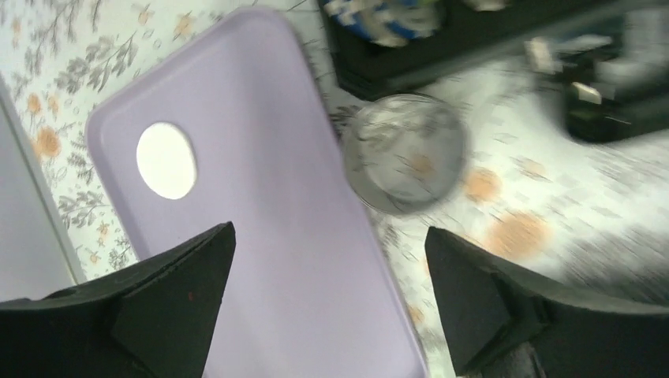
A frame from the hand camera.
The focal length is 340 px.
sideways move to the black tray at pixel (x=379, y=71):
Right 2 centimeters.
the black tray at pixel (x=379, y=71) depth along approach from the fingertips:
7 centimeters.
